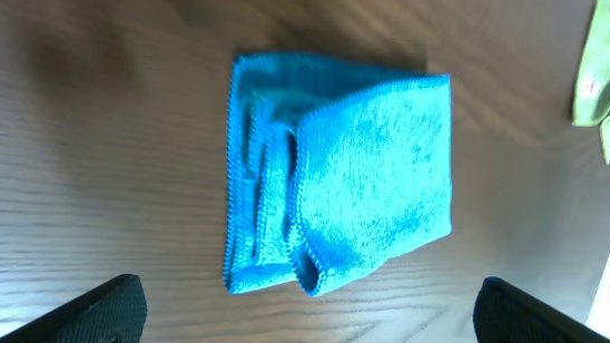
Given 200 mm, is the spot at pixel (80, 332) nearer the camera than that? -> Yes
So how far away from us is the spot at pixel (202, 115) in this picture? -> 177 mm
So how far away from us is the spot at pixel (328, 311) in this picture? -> 270 mm
